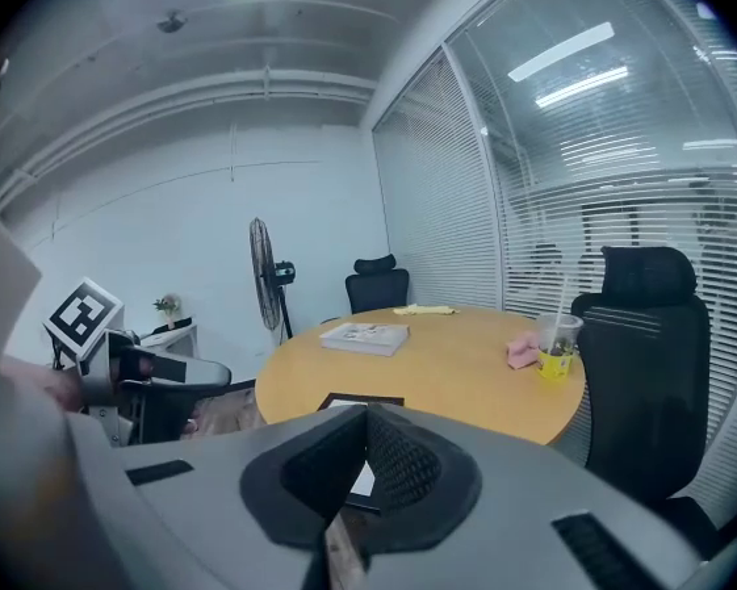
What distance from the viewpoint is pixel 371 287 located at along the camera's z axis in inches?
61.74

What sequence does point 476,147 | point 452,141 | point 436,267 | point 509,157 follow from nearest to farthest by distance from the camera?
1. point 509,157
2. point 476,147
3. point 452,141
4. point 436,267

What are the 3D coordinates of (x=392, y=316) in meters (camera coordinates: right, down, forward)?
(0.114, 0.102, 0.950)

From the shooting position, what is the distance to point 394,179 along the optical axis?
1.518 meters

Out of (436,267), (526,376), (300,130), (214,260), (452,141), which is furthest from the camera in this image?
(300,130)

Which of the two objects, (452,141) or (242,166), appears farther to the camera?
(242,166)

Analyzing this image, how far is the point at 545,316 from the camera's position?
1.086ft

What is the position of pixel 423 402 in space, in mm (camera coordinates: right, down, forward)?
(100, 195, 323)

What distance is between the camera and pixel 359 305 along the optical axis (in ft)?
5.106

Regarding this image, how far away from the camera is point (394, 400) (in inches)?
13.06

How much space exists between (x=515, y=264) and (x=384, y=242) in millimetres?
1272

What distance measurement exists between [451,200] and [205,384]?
1.267 metres

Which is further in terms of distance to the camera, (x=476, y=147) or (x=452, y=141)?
(x=452, y=141)

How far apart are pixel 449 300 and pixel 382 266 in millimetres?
618

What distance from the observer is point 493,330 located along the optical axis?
1.949 feet

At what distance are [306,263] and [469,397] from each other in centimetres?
169.0

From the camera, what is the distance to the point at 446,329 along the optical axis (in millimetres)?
681

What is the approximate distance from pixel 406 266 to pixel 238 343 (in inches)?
65.05

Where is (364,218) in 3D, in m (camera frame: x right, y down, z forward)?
(-0.039, -0.739, 1.863)

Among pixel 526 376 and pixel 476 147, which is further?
pixel 476 147

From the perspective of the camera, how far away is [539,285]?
698 millimetres

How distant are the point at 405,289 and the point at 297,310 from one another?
98.3cm

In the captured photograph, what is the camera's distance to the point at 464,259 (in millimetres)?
1042
